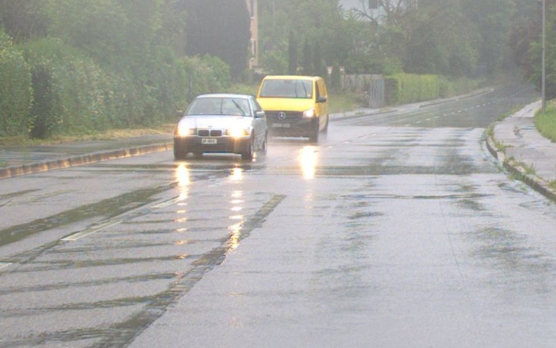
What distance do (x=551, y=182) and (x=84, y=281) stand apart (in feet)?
59.8

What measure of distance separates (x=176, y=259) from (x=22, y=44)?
109 ft

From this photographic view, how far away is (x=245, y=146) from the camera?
46.9 metres

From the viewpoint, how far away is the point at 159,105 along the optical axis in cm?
7057

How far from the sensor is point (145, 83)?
66932mm

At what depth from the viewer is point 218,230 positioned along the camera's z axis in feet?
73.8

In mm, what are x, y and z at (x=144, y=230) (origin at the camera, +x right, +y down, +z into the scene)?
(-1318, 553, 22130)

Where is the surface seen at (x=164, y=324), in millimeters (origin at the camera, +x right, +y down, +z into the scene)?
(-681, 894, 13416)

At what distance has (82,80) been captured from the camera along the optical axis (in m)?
56.7

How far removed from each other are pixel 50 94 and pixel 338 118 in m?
13.3

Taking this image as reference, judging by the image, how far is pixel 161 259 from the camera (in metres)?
18.7

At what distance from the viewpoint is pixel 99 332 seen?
43.0 feet

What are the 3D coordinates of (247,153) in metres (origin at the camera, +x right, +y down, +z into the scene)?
(-0.65, -0.44, 47.17)

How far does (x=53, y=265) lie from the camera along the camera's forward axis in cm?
1786

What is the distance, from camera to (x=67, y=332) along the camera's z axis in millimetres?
13180

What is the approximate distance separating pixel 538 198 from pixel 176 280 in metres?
18.9

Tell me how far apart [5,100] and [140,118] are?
17.2m

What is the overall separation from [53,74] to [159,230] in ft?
111
